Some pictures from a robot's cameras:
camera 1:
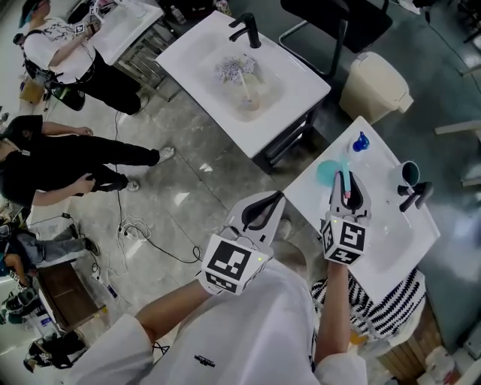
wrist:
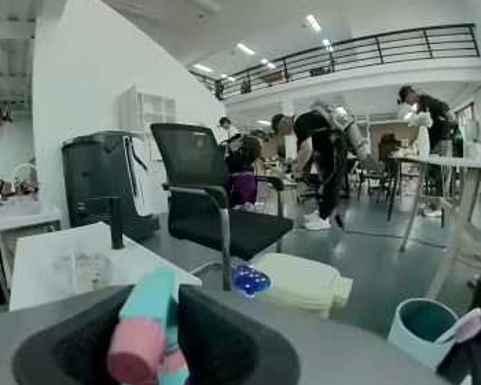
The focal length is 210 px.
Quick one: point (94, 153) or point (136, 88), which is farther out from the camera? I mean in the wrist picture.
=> Point (136, 88).
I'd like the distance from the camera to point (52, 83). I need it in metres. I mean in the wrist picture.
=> 1.26 m.
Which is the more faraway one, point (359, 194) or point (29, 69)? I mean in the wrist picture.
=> Point (359, 194).
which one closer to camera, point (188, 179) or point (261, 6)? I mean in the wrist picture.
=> Point (188, 179).
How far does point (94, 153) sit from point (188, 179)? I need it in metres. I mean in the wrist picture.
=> 0.93 m.
